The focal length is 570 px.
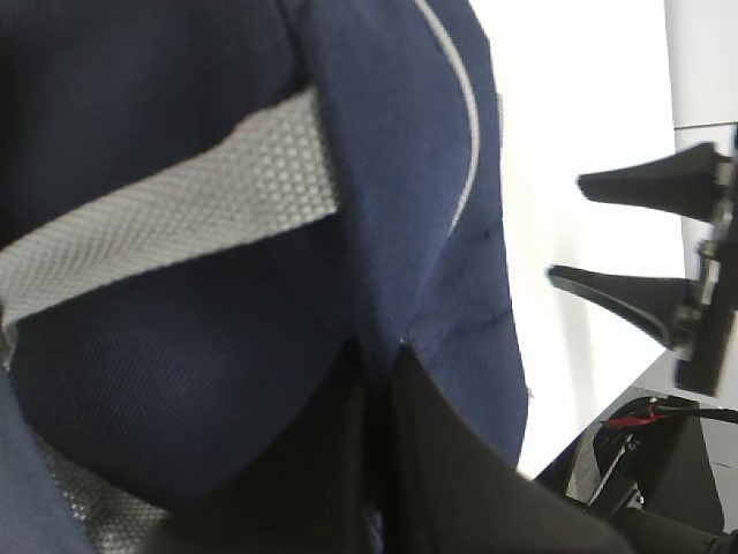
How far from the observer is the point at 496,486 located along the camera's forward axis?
0.068 m

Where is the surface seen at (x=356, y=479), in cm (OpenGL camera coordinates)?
(-0.1, -2.7, -7.0)

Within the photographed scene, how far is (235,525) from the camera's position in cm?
5.6

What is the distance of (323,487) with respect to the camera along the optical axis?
0.066 m

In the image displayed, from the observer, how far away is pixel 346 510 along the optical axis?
6.1cm

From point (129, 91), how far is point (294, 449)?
9.6 centimetres

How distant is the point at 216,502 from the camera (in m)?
0.062

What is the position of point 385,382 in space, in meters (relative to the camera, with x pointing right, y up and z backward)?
(0.003, -0.022, -0.100)

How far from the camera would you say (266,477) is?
2.70 inches

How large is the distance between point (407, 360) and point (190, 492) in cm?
7.0

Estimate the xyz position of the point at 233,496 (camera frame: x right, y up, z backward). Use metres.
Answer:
(-0.015, -0.027, -0.064)

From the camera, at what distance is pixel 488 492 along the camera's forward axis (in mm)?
66

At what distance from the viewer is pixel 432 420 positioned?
0.282 feet

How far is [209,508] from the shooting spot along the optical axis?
0.199 ft

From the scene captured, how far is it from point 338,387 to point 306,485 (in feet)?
0.096
